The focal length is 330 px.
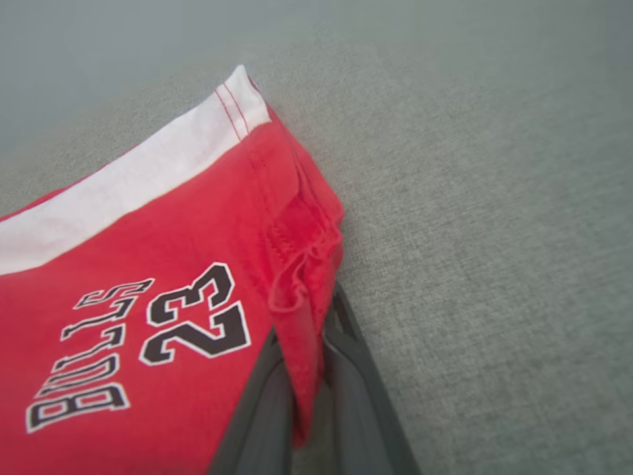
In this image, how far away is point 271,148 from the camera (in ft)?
0.43

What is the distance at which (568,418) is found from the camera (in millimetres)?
72

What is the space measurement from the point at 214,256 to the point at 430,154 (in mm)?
88

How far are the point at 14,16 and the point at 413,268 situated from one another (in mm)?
671

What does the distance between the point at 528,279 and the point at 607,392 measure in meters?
0.03

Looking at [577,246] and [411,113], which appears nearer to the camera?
[577,246]

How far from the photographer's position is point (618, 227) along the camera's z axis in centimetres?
9.1

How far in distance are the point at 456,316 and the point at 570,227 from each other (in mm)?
43

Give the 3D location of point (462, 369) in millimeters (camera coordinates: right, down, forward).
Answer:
(38, 35, 83)

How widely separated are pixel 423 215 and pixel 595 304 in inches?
2.06

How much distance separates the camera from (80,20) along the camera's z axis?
0.47 m

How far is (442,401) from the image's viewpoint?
8.1 centimetres

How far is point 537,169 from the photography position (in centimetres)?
10.9

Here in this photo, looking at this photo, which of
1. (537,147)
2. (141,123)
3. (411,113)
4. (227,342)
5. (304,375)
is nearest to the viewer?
(304,375)

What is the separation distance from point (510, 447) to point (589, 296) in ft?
0.14

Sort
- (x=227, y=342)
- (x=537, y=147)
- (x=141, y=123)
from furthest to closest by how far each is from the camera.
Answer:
(x=141, y=123)
(x=537, y=147)
(x=227, y=342)

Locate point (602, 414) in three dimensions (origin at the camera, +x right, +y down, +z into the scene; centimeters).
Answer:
(6.6, 4.0, 7.0)

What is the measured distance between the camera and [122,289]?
115mm

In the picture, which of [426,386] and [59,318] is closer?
[426,386]

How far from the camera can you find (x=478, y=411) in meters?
0.08

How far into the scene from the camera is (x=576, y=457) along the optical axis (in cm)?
6.7

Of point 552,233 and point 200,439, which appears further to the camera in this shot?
point 552,233

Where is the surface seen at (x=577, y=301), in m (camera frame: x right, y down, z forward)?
(0.068, 0.017, 0.084)
